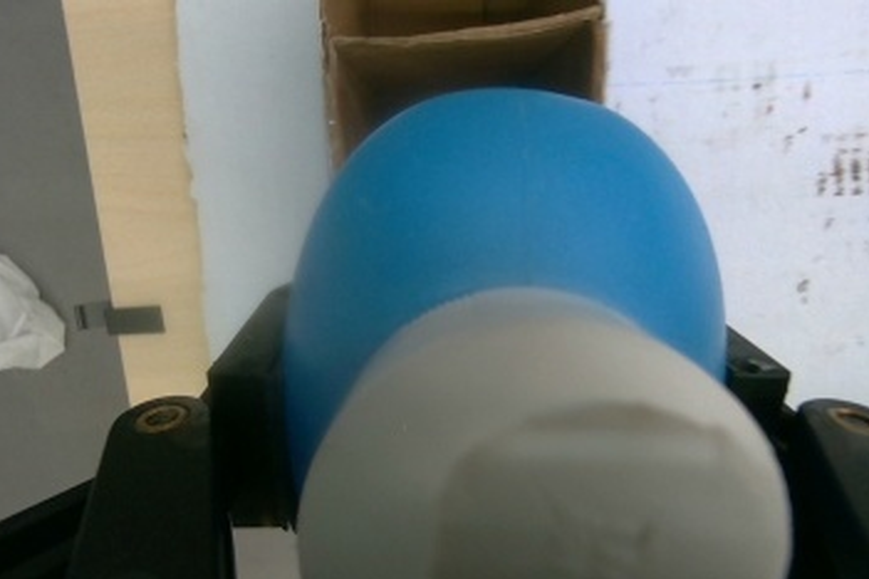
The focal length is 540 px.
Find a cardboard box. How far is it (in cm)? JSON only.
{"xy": [412, 50], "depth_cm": 20.2}
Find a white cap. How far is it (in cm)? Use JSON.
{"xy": [543, 463], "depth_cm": 5.7}
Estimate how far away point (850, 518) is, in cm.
6.6
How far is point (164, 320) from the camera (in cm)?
41.1
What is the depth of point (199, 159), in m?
0.370
